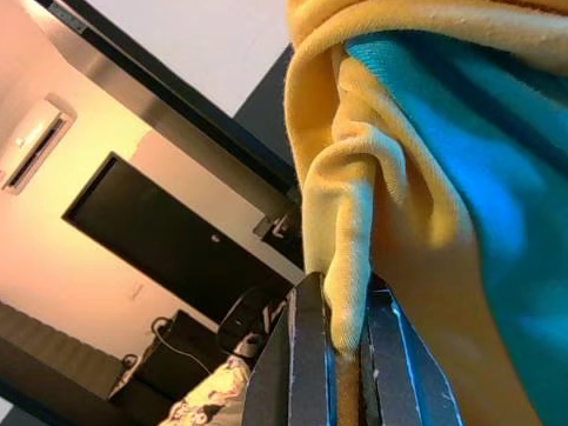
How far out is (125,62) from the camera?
3.373 ft

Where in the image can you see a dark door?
[160, 235]

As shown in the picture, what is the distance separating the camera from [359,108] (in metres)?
0.091

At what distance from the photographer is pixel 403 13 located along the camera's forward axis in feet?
0.264

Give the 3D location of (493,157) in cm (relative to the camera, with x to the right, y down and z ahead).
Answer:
(4.4, -1.2, 9.8)

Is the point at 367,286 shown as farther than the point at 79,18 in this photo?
No

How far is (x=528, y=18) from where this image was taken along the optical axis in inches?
2.71

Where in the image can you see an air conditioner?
(34, 142)

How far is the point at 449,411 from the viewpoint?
6.9 cm

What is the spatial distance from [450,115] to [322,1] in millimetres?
34

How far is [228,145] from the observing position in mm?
1034

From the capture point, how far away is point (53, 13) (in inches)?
41.00

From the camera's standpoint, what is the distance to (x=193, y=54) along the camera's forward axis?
39.30 inches

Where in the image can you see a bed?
(200,415)

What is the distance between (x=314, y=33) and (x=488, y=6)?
3.4 cm

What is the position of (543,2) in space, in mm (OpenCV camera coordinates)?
(38, -31, 68)

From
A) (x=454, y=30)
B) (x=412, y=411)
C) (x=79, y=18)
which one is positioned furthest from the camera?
(x=79, y=18)

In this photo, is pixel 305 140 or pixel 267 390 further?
pixel 305 140

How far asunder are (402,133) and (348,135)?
15mm

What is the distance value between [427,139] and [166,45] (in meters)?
0.997
